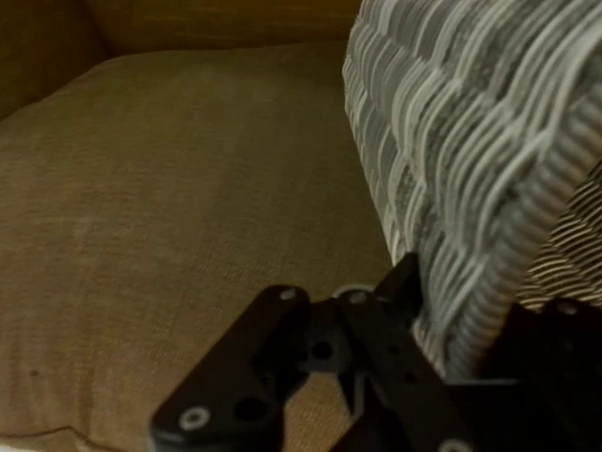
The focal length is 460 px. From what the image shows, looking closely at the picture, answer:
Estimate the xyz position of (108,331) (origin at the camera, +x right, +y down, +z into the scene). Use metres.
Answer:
(-0.156, 0.086, 0.389)

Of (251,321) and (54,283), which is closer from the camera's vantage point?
(251,321)

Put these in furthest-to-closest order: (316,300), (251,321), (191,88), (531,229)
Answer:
1. (191,88)
2. (316,300)
3. (251,321)
4. (531,229)

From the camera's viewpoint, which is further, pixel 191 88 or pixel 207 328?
pixel 191 88

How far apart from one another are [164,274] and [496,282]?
0.31m

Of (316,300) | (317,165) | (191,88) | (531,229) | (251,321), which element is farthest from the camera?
(191,88)

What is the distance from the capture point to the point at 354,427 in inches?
3.31

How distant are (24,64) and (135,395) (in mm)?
424

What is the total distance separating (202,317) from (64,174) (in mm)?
217

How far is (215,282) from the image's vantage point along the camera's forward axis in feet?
1.14

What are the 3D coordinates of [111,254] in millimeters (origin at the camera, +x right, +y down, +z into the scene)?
(-158, 24, 400)

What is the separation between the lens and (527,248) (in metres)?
0.09

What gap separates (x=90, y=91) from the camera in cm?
52.9

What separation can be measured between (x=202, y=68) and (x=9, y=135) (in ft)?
0.71

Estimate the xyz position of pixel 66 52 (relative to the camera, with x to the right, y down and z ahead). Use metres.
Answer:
(-0.297, -0.221, 0.615)

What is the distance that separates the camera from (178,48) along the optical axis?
2.024 ft

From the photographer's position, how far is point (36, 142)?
490 millimetres

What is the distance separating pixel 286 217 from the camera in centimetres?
35.3

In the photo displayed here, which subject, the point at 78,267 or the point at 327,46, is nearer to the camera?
the point at 78,267

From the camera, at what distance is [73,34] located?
0.62m

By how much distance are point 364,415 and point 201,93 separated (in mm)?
415

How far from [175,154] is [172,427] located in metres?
0.36

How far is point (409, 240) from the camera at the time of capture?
14.5 centimetres
